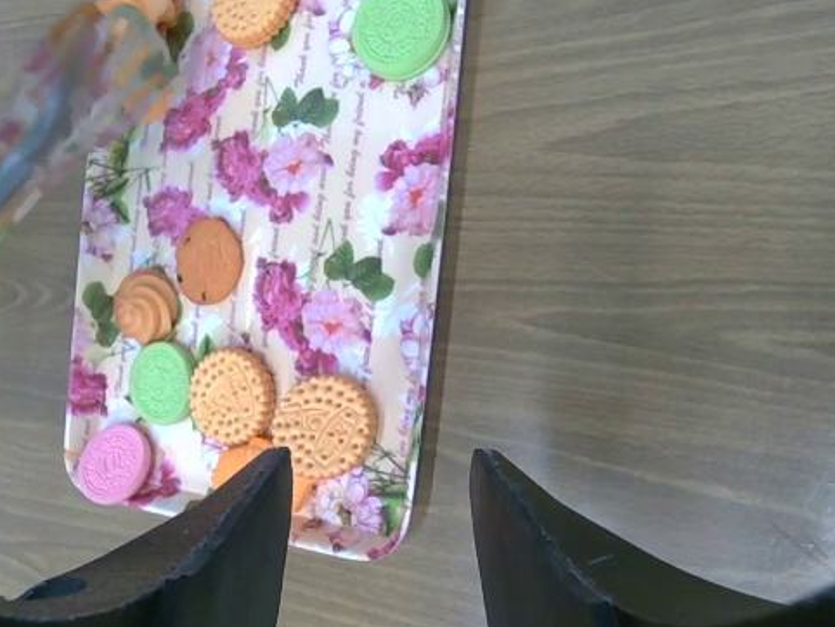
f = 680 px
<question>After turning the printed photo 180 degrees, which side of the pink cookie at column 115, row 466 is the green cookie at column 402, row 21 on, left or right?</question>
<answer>Left</answer>
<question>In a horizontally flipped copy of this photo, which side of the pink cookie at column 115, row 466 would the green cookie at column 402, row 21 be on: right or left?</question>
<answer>Left</answer>
